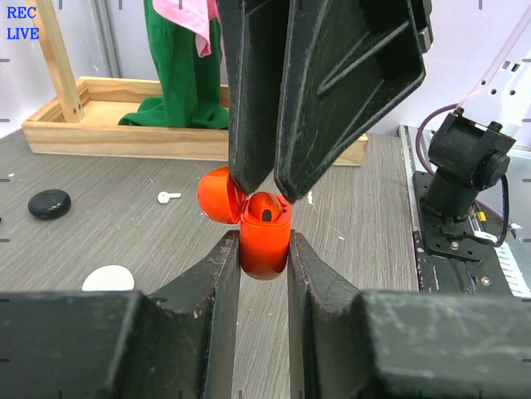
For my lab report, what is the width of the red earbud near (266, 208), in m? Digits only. 0.013
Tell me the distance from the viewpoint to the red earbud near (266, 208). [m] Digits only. 0.126
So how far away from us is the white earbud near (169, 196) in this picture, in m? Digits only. 0.472
